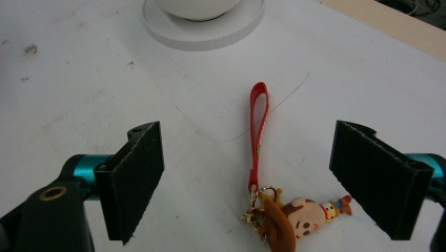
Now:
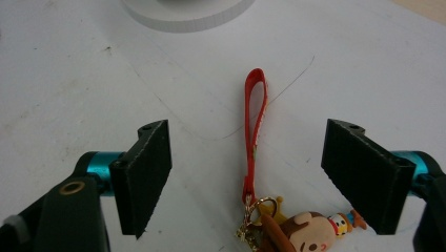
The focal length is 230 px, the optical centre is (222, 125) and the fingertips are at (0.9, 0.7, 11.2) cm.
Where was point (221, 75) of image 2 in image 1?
[229, 87]
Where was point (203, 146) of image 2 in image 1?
[214, 146]
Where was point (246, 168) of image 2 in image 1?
[251, 163]
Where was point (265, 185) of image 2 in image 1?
[267, 179]
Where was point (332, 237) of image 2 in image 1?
[323, 219]
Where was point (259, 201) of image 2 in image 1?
[261, 189]
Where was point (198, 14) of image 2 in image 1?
[210, 35]
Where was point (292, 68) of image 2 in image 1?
[291, 83]
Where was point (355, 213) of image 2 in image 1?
[342, 201]
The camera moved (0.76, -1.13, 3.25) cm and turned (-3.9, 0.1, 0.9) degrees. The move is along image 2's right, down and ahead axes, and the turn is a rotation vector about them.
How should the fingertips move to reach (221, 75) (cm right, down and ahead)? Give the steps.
In image 1: (229, 87)
Lens distortion: small
Without the rotation = (229, 87) rotated by (3.9, -0.1, -0.9) degrees = (228, 71)
Disparity in x = 228 − 221 = 7 px, too small to triangulate
Depth by eye ≈ 21.2 cm
Right of the camera = (x − centre x) × depth ÷ focal length = (221 − 222) × 21.2 ÷ 230 = -0.1 cm
Down from the camera = (y − centre y) × depth ÷ focal length = (75 − 125) × 21.2 ÷ 230 = -4.6 cm
From the fingertips = (right, down, depth) − fingertips = (-0.1, -4.6, 21.2) − (0.9, 0.7, 11.2) = (-1.0, -5.3, 10.0) cm
Would the fingertips close on that exact spot? no
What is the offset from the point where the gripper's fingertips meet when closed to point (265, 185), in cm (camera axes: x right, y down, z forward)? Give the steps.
In image 1: (267, 179)
Lens distortion: small
Without the rotation = (267, 179) rotated by (3.9, -0.1, -0.9) degrees = (267, 162)
Disparity in y = 162 − 185 = -23 px
Pixels from centre = 162 − 125 = 37 px
Depth = (focal length × move down − pixels from centre × move ahead) ÷ disparity = (230 × (-1.13) − 37 × 3.25) ÷ (-23) = (-259.9 − 120.25) ÷ (-23) = -380.15 ÷ (-23) = 16.5 cm
Right of the camera = (x − centre x) × depth ÷ focal length = (265 − 222) × 16.5 ÷ 230 = 3.1 cm
Down from the camera = (y − centre y) × depth ÷ focal length = (185 − 125) × 16.5 ÷ 230 = 4.3 cm
From the fingertips = (right, down, depth) − fingertips = (3.1, 4.3, 16.5) − (0.9, 0.7, 11.2) = (2.2, 3.6, 5.3) cm
Would the fingertips close on that exact spot? no
